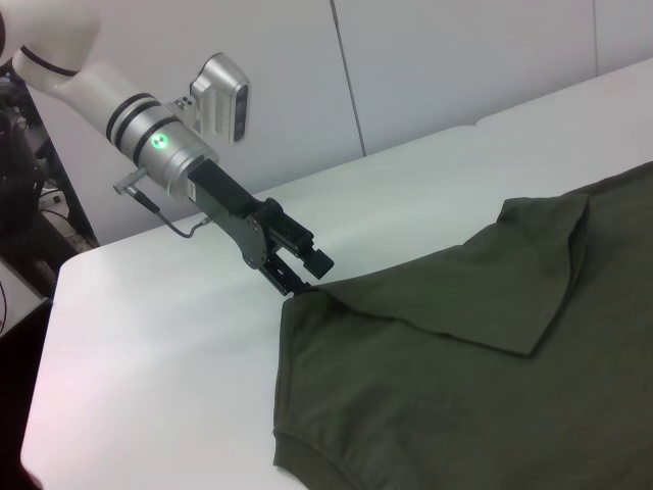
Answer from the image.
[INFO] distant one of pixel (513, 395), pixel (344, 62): Pixel (344, 62).
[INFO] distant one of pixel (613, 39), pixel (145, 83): Pixel (613, 39).
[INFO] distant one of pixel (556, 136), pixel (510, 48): Pixel (510, 48).
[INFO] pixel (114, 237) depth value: 87.9 centimetres.
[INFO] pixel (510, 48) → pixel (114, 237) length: 63.6 centimetres.
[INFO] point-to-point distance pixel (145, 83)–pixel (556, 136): 53.0 centimetres.
